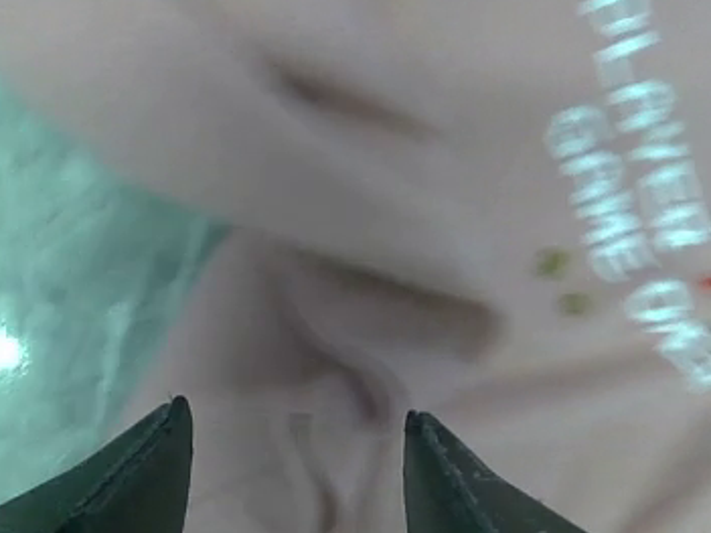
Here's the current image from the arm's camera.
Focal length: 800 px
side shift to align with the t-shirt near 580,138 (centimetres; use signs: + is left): -7.5
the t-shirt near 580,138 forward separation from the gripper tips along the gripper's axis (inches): 3.9
